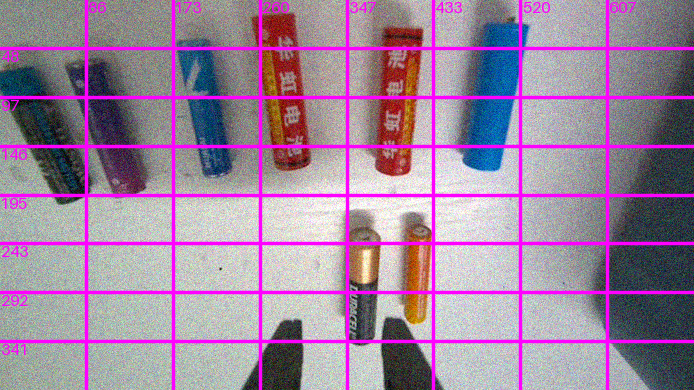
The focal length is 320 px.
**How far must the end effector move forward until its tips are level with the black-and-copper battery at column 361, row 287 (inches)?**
1.2 in.

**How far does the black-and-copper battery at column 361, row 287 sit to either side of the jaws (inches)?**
0.2 in right.

